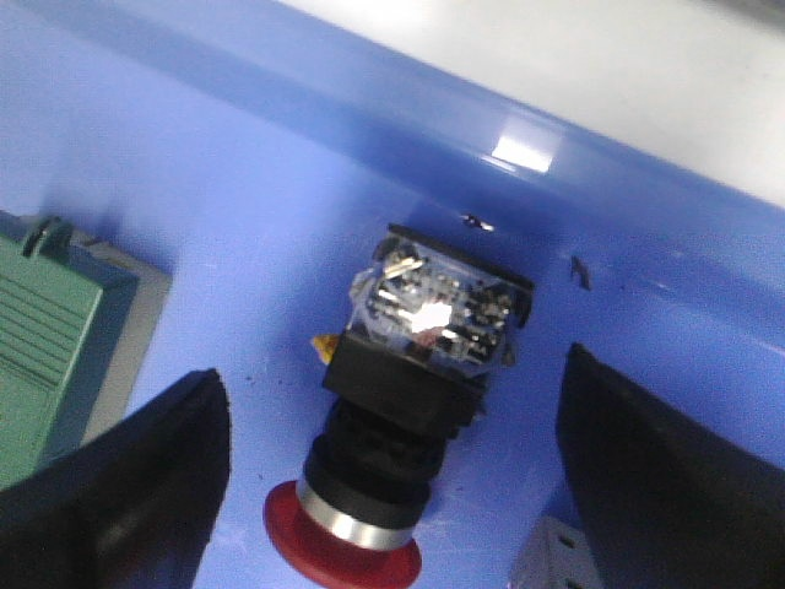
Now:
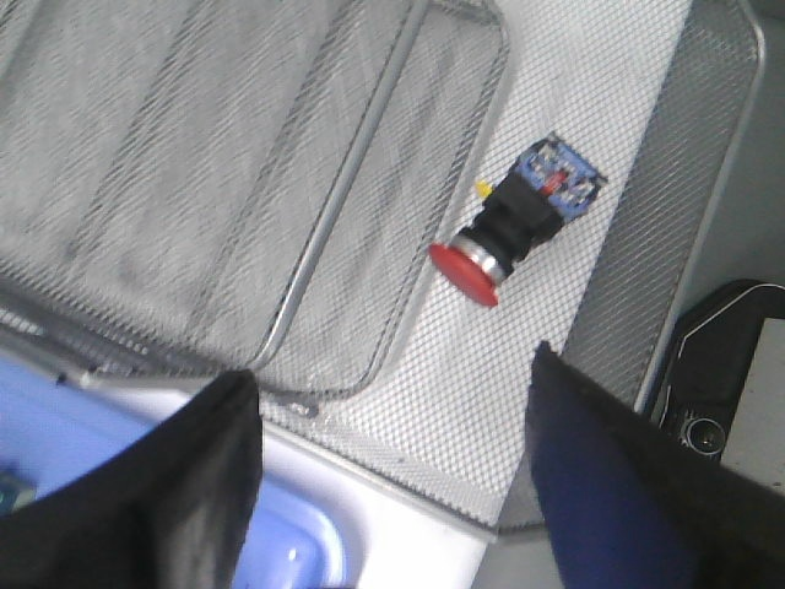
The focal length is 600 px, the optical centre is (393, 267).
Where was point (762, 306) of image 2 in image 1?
out of view
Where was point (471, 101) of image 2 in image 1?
out of view
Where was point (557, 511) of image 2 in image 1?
on the gripper
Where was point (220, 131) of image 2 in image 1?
out of view
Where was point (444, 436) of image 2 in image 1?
out of view
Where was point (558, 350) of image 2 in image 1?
out of view
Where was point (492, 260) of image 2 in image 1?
moved
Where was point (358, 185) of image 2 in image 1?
out of view
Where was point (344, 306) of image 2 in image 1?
out of view
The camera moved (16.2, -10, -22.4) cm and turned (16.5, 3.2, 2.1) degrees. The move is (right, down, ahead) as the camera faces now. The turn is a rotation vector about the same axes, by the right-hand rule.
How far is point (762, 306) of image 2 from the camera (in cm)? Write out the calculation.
Same point in image 1: out of view, so can't triangulate
Depth by eye ≈ 89.9 cm
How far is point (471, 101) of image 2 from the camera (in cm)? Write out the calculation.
Same point in image 1: out of view, so can't triangulate
Depth by eye ≈ 38.4 cm
